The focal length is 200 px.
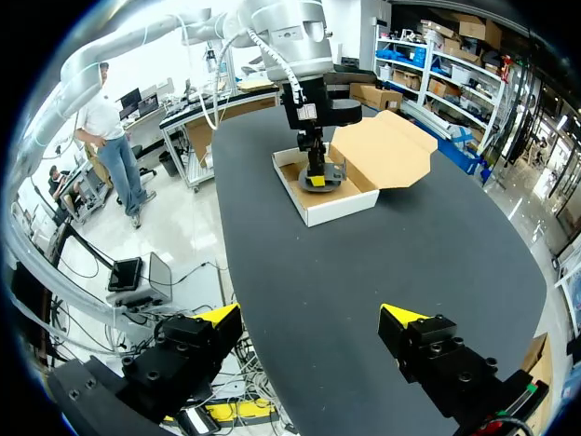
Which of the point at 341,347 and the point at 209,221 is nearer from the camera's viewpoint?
the point at 341,347

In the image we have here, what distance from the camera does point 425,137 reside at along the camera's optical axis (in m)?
0.317

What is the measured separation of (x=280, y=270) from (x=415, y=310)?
0.702 ft

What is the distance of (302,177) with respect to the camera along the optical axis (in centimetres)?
38.6

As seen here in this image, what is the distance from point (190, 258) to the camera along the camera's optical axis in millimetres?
1196

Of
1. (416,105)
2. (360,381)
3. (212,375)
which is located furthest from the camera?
(416,105)

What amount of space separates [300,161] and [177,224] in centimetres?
136.9

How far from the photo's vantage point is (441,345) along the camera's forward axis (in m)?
0.047

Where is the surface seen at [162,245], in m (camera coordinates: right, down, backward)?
(-1.015, 0.192, -1.298)

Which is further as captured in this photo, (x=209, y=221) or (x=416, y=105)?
(x=416, y=105)

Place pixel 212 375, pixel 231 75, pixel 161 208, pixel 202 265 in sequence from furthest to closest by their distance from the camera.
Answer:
pixel 161 208 → pixel 231 75 → pixel 202 265 → pixel 212 375

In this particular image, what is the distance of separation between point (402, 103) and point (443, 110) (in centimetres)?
80.9

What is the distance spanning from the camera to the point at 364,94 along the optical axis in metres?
1.777

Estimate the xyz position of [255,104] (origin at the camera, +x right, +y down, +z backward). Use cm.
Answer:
(-30.8, -95.1, -143.6)

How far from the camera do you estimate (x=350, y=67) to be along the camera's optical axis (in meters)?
1.874

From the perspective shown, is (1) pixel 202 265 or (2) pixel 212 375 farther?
(1) pixel 202 265

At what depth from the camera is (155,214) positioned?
5.121 feet

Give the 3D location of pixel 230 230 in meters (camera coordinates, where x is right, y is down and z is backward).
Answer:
(-0.111, 0.022, -0.349)

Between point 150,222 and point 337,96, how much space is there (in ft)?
8.060

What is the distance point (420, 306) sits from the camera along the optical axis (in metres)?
0.221

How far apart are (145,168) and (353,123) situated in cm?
309.5

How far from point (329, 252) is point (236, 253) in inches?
5.93

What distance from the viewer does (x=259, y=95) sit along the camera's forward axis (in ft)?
4.196
